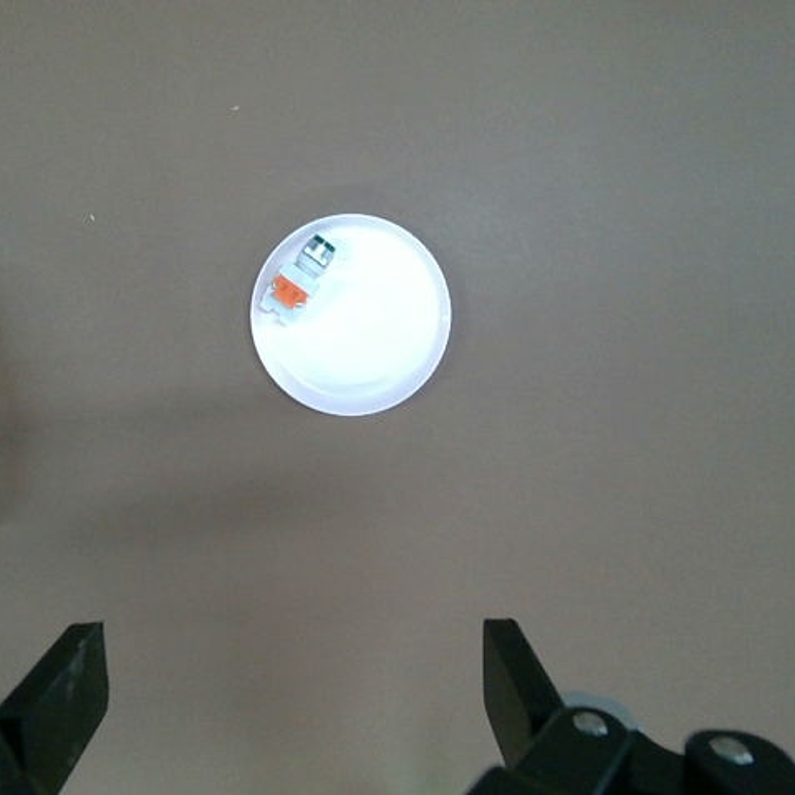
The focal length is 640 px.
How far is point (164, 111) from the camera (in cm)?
58.3
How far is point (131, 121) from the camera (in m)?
0.58
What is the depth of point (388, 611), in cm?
64.6
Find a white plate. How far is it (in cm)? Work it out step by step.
Position in the image: (376, 346)
Edge pixels: (351, 214), (351, 416)
Span in pixels = 416 - 214 = 202 px
Actual span ≈ 18.6 cm
Distance = focal length · actual span / span in pixels = 640 · 18.6 / 202 = 58.9 cm
